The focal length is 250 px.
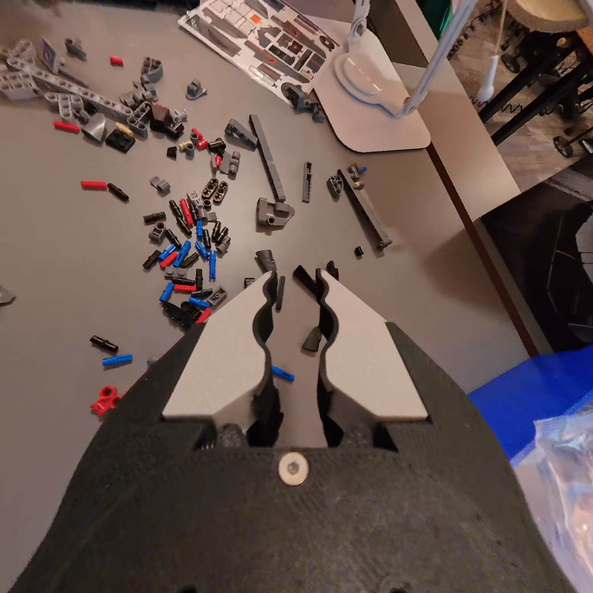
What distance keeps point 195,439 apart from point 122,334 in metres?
0.152

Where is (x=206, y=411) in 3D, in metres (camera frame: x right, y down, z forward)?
(-0.023, 0.029, 0.063)

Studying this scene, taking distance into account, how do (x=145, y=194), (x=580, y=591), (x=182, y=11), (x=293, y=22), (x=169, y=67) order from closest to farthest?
(x=580, y=591)
(x=145, y=194)
(x=169, y=67)
(x=182, y=11)
(x=293, y=22)

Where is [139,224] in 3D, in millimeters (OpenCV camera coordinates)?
(-125, -58, 198)

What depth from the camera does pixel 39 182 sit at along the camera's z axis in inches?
7.18

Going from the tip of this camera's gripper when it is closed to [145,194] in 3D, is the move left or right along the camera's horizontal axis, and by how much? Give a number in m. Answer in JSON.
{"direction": "left", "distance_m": 0.125}

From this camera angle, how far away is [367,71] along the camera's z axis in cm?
34.3

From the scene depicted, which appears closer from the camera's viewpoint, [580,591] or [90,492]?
[90,492]

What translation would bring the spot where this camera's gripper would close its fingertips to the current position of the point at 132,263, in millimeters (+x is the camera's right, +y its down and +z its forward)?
(-124, -10, 36)

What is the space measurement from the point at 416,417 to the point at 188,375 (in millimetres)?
63

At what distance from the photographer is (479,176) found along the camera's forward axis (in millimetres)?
385

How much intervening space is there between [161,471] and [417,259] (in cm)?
30.3

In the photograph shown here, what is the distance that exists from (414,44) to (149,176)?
52.4 centimetres

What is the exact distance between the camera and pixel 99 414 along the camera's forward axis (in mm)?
153

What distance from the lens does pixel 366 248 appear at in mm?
269

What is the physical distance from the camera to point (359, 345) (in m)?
0.083

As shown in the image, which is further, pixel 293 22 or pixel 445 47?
pixel 293 22

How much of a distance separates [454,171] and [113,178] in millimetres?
425

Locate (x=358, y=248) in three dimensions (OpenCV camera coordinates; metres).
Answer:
(0.064, -0.050, 0.256)

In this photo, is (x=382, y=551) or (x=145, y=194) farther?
(x=145, y=194)

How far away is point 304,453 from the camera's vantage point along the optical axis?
5.2 cm

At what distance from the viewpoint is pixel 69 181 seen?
0.622 ft

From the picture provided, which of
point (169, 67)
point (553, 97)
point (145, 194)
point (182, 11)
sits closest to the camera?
point (145, 194)

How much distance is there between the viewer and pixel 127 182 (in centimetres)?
20.4

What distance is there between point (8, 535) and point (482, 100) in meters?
0.418

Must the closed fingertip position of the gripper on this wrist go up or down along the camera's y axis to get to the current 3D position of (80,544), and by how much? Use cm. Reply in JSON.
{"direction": "down", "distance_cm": 5.5}

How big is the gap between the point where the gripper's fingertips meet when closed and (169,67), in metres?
0.268
